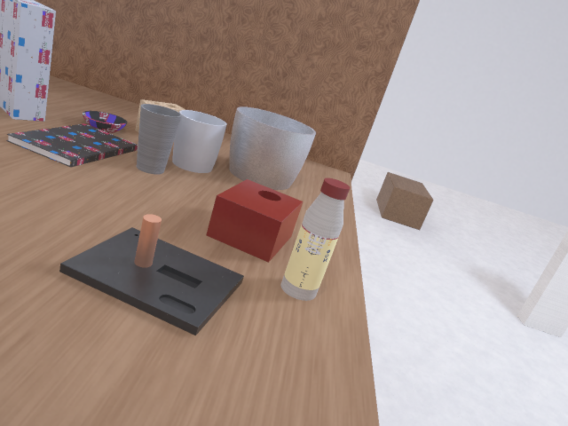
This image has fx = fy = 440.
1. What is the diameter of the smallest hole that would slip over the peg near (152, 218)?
Approx. 18 mm
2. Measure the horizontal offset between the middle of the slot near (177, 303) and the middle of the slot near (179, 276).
Approx. 48 mm
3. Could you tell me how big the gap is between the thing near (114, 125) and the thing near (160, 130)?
Approx. 138 mm
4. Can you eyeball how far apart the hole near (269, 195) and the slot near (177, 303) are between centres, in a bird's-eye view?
Approx. 242 mm
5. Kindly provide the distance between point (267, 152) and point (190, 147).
Approx. 138 mm
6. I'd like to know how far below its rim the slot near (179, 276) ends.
Approx. 6 mm
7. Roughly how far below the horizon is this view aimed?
Approx. 21°
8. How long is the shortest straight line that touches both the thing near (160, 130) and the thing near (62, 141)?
Approx. 43 mm
